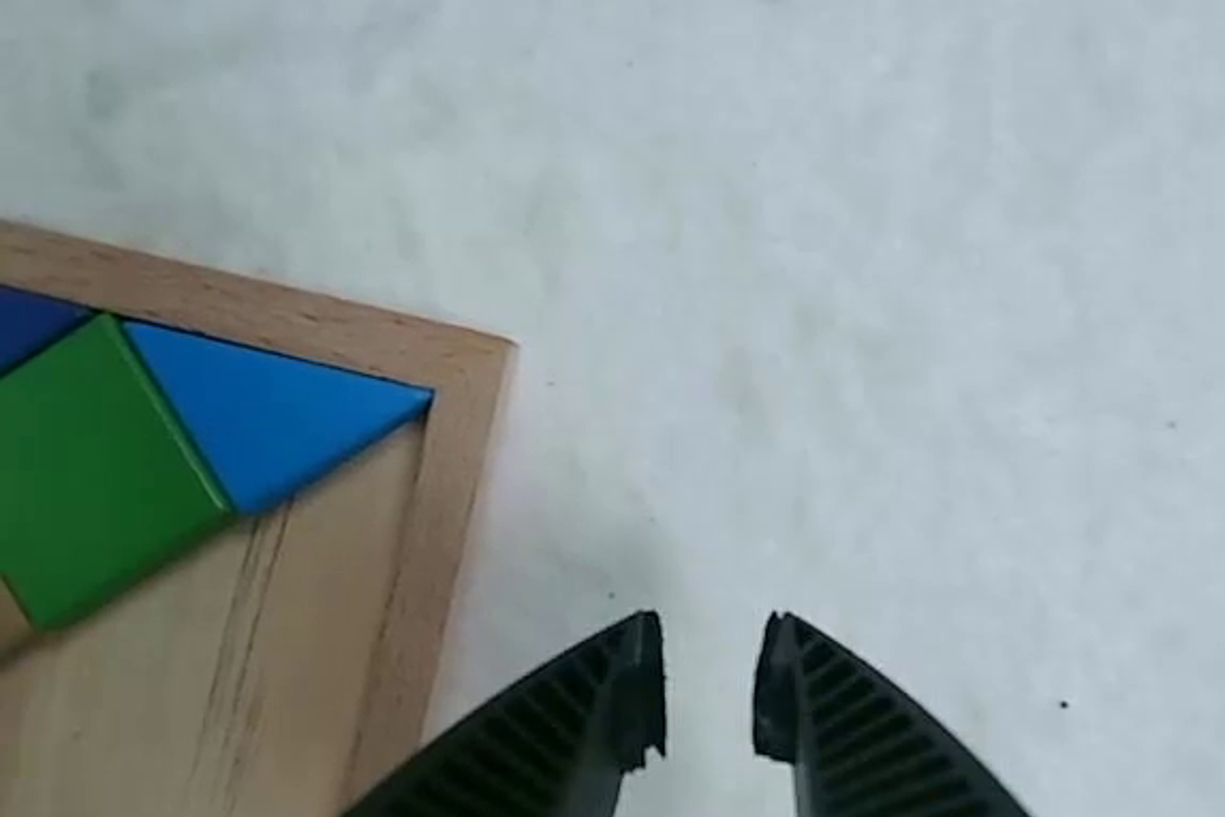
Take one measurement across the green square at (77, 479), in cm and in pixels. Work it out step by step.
Physical size ≈ 3.5 cm
Opposite edges: (11, 373), (138, 576)
Size in pixels = √((138 − 11)² + (576 − 373)²) = 239 px
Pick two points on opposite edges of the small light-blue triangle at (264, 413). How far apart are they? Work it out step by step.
Physical size ≈ 2.4 cm
Opposite edges: (242, 512), (278, 356)
Size in pixels = √((278 − 242)² + (512 − 356)²) = 160 px
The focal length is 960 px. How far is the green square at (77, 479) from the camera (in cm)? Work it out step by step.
Distance = focal length × physical size ÷ size in pixels = 960 × 3.5 ÷ 239 = 14.1 cm
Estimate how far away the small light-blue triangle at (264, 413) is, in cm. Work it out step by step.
Distance = focal length × physical size ÷ size in pixels = 960 × 2.4 ÷ 160 = 14.4 cm
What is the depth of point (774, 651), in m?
0.121
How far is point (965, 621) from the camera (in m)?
0.151
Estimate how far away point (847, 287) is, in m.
0.150
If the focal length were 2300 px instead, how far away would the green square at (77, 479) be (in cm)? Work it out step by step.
Distance = focal length × physical size ÷ size in pixels = 2300 × 3.5 ÷ 239 = 33.7 cm
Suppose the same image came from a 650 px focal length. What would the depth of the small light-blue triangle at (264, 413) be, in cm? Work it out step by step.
Distance = focal length × physical size ÷ size in pixels = 650 × 2.4 ÷ 160 = 9.8 cm
